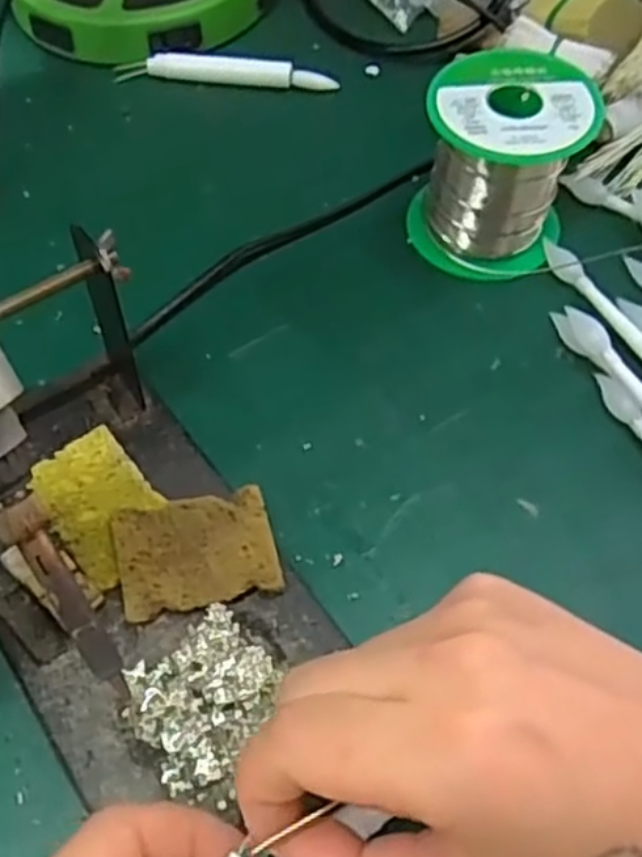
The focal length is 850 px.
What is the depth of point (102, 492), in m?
0.317
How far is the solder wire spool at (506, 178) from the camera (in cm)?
37.3
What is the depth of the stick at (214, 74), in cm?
45.8
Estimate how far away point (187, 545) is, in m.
0.297
